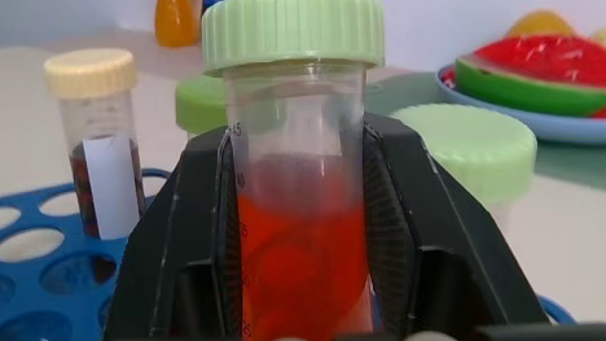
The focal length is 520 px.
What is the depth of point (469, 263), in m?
0.06
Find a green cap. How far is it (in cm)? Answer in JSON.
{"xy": [301, 22], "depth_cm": 8.1}
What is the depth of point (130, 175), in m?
0.21
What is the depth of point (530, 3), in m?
0.55
